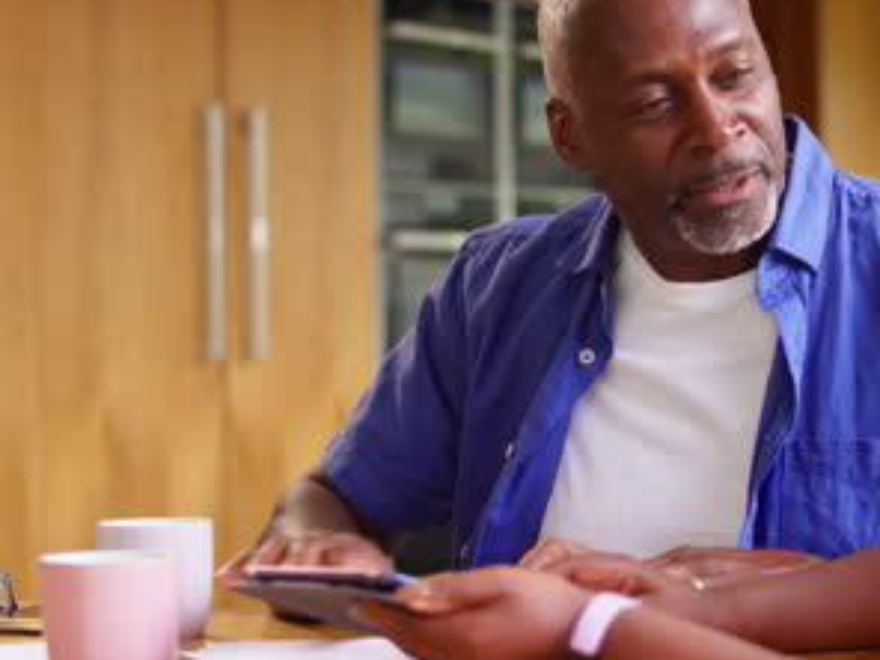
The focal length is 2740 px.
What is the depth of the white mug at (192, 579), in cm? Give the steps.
Edges: (182, 516), (182, 642)
True size ≈ 10.1 cm
Size in the image = 642 - 516 = 126 px
Distance = focal length * true size / size in the image = 2740 * 10.1 / 126 = 219.6 cm
